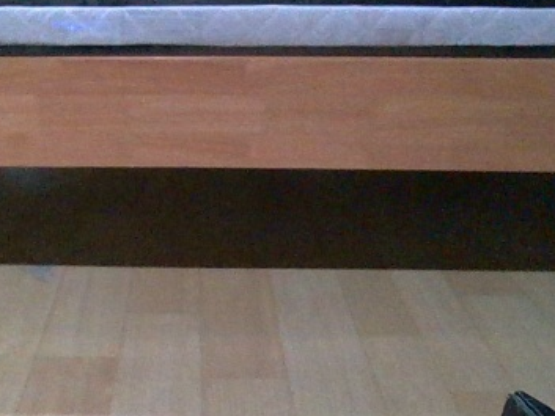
Which is nearest the camera out of the point at (161,317) and the point at (269,393)? The point at (269,393)
I want to know how far the point at (370,49) is from the camera. 957 millimetres
What depth would a depth sensor at the camera report for the point at (170,352)? 978 millimetres
Depth estimate for the point at (156,339), please. 1003 millimetres
Would you say the point at (99,308) sits under 1800 millimetres away from the camera? Yes
